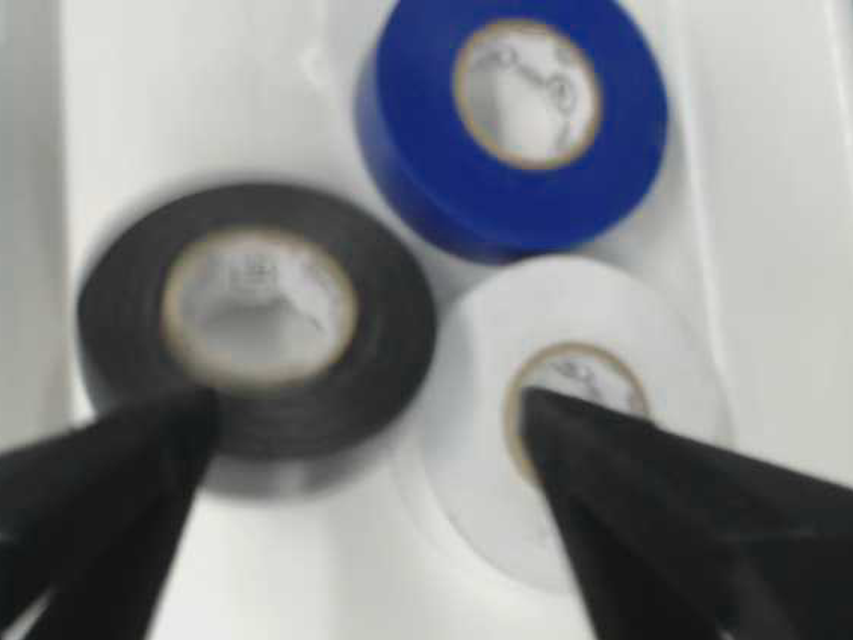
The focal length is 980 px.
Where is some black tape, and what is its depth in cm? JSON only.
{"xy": [313, 416], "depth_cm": 18.7}
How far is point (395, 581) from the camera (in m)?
0.23
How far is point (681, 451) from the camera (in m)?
0.11
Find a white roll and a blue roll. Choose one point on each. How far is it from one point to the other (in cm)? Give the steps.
White roll: pixel (569, 326), depth ≈ 22.5 cm
Blue roll: pixel (489, 200), depth ≈ 22.2 cm
Gap across the image ≈ 3.4 cm
Depth gap = 22.5 - 22.2 = 0.3 cm
Distance = √(gap across the image² + depth gap²) = √(3.4² + 0.3²) = 3.4 cm
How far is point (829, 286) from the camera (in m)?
0.26
